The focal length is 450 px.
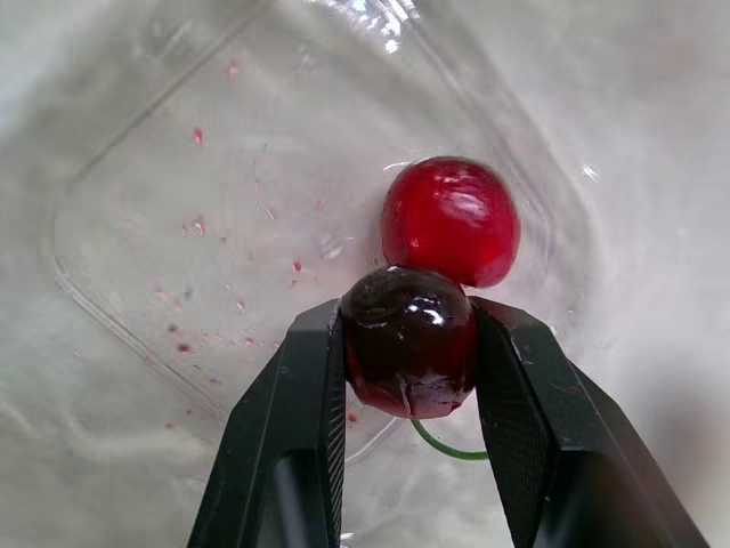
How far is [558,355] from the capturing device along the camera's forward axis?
7.1cm

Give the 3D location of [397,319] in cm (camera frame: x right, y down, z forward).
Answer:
(0.6, 0.8, 8.2)

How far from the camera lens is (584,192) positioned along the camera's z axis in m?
0.122

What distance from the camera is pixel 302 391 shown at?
6.7 centimetres

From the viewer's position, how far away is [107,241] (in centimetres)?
10.0

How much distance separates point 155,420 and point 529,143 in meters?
0.118

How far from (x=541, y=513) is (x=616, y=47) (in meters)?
0.116

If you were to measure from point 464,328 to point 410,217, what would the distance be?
0.025 m

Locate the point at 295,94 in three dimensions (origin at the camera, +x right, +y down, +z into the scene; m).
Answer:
(-0.016, -0.042, 0.103)

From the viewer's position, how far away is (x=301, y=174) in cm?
10.6

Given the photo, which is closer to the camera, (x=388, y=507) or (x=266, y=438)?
(x=266, y=438)

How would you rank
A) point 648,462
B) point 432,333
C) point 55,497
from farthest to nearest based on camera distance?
point 55,497, point 432,333, point 648,462

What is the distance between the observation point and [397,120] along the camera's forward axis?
0.109 m

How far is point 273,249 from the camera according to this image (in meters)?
0.108

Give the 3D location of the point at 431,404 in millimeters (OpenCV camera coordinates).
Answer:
(12, 25, 85)

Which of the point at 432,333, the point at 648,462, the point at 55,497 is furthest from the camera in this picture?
the point at 55,497

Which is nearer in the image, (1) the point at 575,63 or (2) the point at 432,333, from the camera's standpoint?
(2) the point at 432,333

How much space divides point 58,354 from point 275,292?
51mm

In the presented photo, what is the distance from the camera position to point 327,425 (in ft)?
0.204

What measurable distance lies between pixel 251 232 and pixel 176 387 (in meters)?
0.042

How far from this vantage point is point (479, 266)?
0.094m

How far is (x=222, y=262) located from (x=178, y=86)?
0.040m

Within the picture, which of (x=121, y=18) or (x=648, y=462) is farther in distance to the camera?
(x=121, y=18)
